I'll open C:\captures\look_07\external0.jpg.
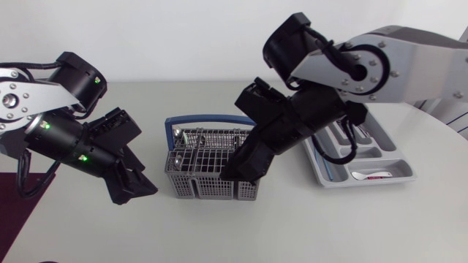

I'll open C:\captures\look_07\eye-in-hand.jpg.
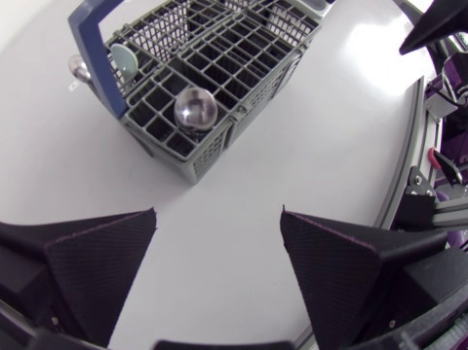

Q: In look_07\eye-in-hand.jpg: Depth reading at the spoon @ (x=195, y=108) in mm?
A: 137mm
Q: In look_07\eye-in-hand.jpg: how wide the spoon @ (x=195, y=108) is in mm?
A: 29mm
